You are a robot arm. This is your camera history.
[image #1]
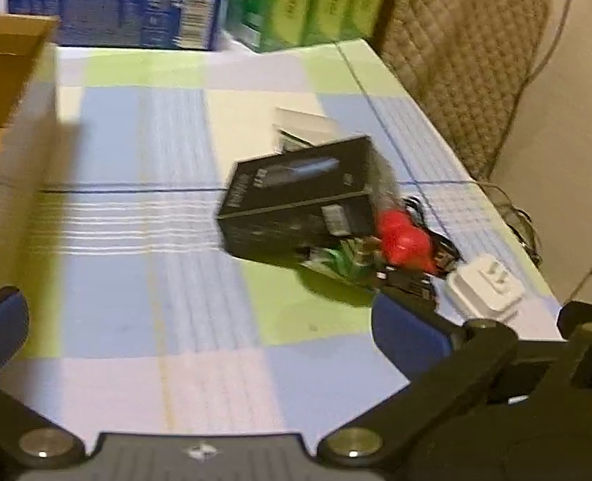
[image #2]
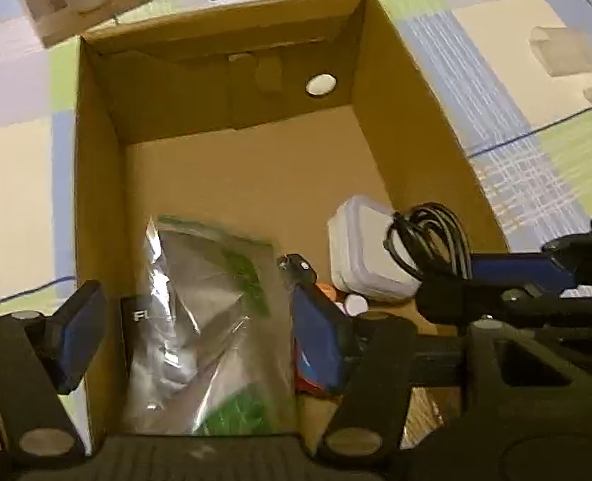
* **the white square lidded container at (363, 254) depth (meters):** 0.33
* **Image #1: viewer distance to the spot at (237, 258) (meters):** 0.44
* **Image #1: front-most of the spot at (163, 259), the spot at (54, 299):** spot at (54, 299)
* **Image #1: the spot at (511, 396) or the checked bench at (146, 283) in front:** spot at (511, 396)
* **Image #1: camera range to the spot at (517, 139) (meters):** 1.12
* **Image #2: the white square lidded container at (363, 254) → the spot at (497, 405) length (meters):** 0.26
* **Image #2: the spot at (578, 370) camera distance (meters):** 0.08
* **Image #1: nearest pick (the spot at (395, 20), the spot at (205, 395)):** spot at (205, 395)
